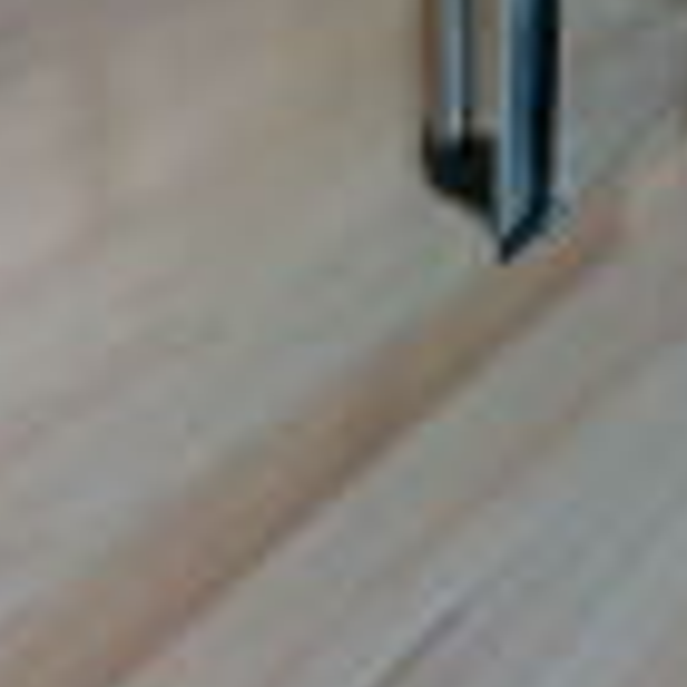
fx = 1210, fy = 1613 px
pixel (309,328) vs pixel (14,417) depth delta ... 65 millimeters.
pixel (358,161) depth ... 367 millimeters.
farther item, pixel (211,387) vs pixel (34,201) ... Pixel (211,387).
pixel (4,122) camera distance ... 283 millimeters.
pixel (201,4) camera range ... 312 millimeters.
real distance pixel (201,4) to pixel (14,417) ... 90 millimeters.
